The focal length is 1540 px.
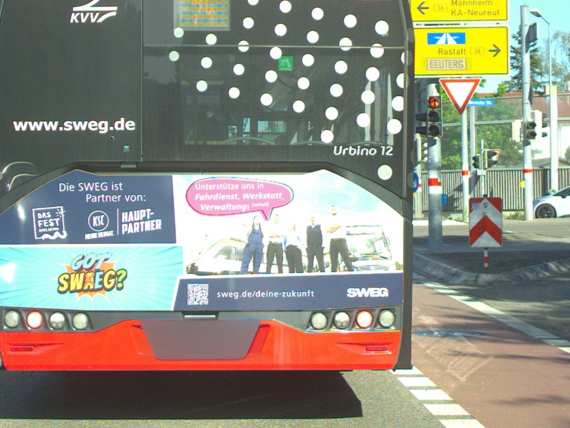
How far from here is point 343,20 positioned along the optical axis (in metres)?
9.09

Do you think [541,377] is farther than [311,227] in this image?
Yes

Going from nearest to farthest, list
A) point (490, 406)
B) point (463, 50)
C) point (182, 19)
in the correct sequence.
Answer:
point (182, 19) → point (490, 406) → point (463, 50)

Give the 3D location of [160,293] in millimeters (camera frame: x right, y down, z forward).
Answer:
(-730, 464, 9027)

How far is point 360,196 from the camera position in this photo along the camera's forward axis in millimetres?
9142

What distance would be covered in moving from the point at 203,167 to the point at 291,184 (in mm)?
526

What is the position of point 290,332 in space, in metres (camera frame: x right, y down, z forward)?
(0.03, 0.69, 9.07)

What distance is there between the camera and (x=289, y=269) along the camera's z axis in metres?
9.06

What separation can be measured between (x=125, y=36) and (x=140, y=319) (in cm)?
165

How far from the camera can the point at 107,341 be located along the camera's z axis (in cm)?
905

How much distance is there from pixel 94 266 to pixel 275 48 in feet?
5.44

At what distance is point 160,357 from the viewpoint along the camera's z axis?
9070 mm

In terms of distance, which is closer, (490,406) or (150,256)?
(150,256)

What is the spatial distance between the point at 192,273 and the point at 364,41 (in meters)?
1.69

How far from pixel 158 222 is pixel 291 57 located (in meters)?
1.24

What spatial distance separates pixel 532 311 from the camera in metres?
18.5

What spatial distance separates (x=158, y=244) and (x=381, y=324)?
1.40m

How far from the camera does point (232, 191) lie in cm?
921

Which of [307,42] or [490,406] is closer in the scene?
[307,42]

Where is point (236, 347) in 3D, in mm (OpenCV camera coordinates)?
(-286, 792, 9195)

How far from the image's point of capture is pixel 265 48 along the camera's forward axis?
29.7 feet

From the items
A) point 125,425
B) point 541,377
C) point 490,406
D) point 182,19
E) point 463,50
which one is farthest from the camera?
point 463,50

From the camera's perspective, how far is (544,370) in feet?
41.6
